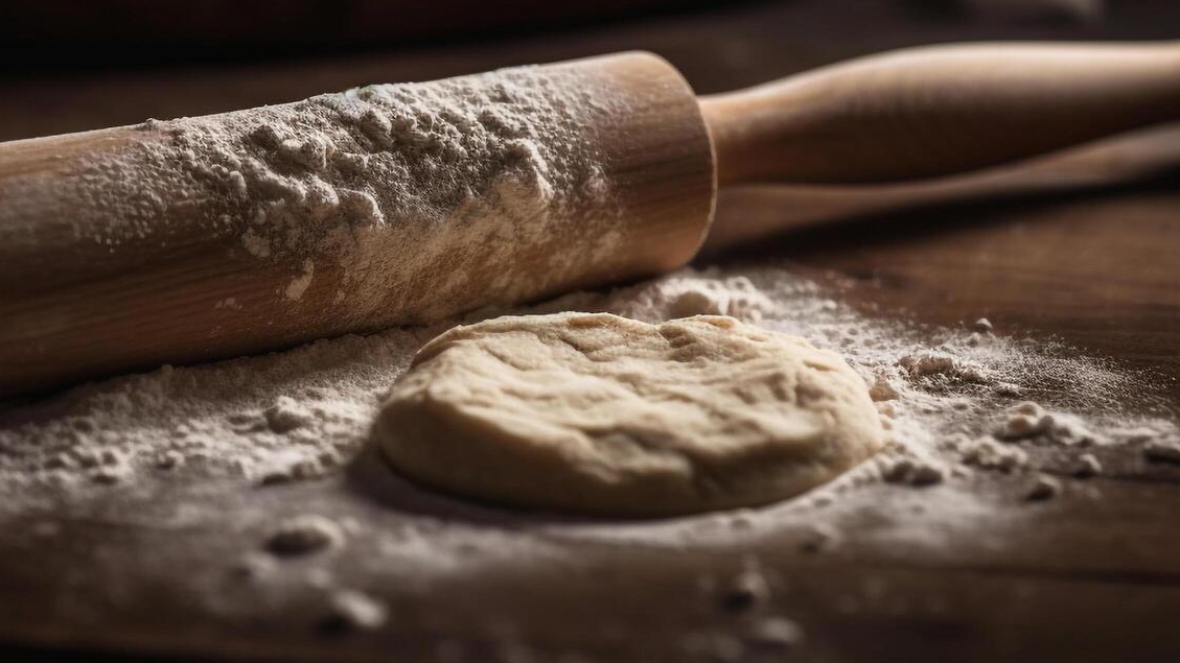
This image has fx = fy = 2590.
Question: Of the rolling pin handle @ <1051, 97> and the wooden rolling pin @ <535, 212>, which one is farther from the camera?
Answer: The rolling pin handle.

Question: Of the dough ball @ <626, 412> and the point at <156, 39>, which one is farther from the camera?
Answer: The point at <156, 39>.

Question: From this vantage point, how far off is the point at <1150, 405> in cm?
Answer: Approx. 58.0 centimeters.

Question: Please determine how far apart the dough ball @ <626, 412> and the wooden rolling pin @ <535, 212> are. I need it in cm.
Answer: Approx. 8.1 centimeters.

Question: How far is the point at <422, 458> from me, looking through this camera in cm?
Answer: Approx. 53.7 centimeters.

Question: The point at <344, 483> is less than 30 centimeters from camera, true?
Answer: No.

